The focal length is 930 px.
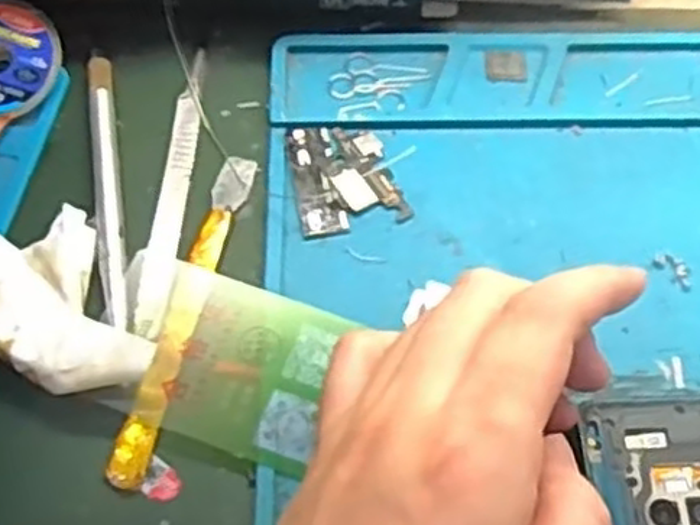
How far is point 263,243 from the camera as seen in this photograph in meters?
0.310

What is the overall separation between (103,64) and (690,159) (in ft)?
0.698

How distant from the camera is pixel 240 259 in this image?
12.08 inches

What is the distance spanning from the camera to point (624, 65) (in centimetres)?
34.7

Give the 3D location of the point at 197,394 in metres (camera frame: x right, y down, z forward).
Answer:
(-0.046, 0.040, 0.281)

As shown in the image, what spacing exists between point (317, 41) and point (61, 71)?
0.094 m

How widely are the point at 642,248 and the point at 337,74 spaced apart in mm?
125

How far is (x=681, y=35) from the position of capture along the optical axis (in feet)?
1.148

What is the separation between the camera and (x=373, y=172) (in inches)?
12.58

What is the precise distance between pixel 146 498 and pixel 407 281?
4.14 inches

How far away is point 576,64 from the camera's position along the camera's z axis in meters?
0.345

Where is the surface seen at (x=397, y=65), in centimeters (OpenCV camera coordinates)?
(1.7, -7.2, 34.3)

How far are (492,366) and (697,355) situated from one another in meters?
0.105

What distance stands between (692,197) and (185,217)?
0.173 metres

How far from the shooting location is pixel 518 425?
207 mm

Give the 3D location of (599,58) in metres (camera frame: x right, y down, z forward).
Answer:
(0.093, -0.076, 0.347)

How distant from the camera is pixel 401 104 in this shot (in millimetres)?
334

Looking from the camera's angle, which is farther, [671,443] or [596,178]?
[596,178]

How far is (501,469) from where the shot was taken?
20.2 centimetres
